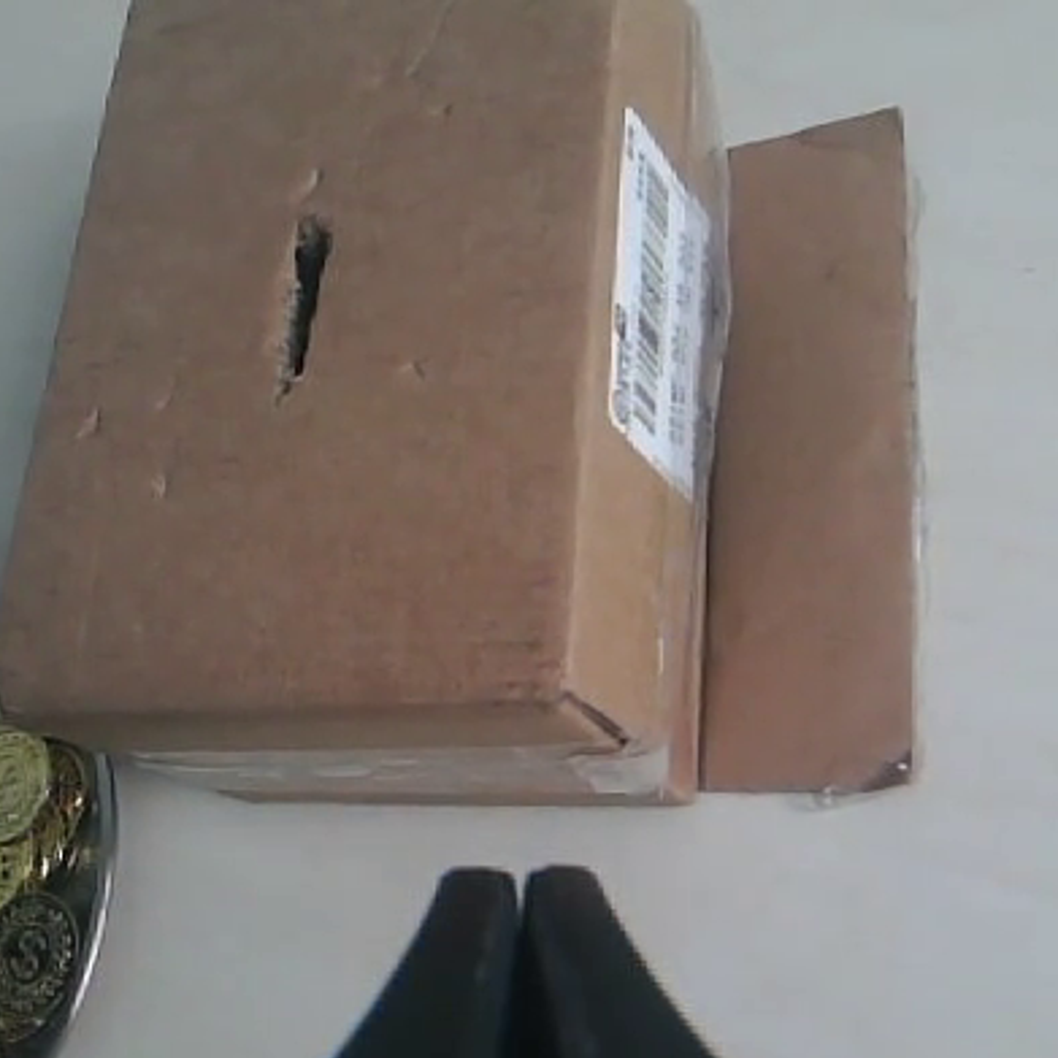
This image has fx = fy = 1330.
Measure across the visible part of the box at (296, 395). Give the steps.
Actual size ≈ 15.3 cm
Edges: (46, 391), (711, 403)
Apparent size = √((711 - 46)² + (403 - 391)²) = 665 px
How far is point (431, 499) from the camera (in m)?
0.259
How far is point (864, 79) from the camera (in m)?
0.385
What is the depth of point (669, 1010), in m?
0.090
